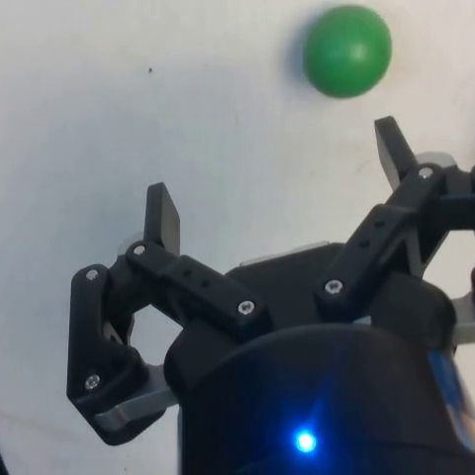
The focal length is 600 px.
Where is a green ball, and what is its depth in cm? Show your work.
Position in the image: (348, 50)
Edge pixels: (303, 51), (391, 51)
Apparent size = 391 - 303 = 88 px
Actual size ≈ 4.1 cm
Distance = focal length * actual size / apparent size = 600 * 4.1 / 88 = 28.0 cm
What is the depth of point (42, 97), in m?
0.355
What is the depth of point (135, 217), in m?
0.404
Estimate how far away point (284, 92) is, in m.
0.341
